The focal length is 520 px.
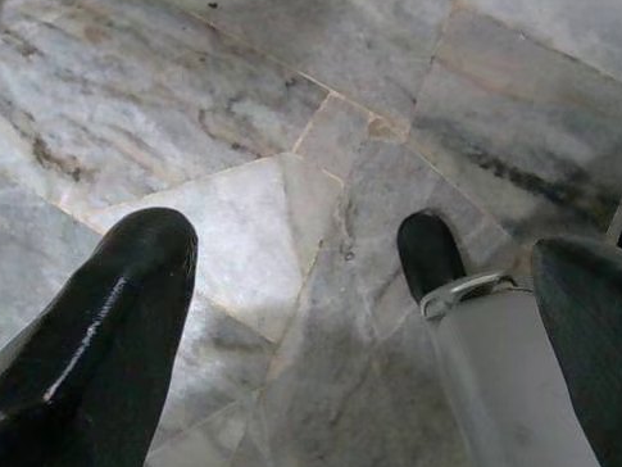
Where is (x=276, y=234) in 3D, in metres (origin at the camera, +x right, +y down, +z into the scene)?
(-0.043, 0.001, 0.657)

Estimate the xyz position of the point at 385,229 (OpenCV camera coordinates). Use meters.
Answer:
(0.092, -0.005, 0.639)

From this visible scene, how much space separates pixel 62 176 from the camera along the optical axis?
0.689 m

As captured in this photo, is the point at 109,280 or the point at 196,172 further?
the point at 196,172

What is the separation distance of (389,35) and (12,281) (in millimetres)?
591

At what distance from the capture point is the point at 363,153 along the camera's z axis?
0.635 meters

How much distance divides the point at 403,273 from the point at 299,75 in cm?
27.8

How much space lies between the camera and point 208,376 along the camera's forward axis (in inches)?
26.97

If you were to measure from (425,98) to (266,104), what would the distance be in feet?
0.644

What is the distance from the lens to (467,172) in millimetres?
620

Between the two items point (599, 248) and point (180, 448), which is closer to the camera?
point (599, 248)

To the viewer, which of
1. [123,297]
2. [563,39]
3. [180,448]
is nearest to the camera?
[123,297]

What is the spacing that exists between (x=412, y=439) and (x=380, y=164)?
13.58 inches

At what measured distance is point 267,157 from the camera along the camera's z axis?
65.0 centimetres

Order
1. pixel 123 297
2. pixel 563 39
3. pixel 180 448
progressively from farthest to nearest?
pixel 180 448 > pixel 563 39 > pixel 123 297

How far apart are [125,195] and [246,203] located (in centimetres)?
16.1

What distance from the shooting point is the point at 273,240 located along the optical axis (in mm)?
658

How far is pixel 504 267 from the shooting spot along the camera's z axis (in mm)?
624

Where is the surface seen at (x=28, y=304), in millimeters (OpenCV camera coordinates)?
(-378, 95, 712)

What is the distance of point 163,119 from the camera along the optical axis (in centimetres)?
66.4

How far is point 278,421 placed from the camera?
0.677m

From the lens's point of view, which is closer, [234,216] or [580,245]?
[580,245]

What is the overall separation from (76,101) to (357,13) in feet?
1.243
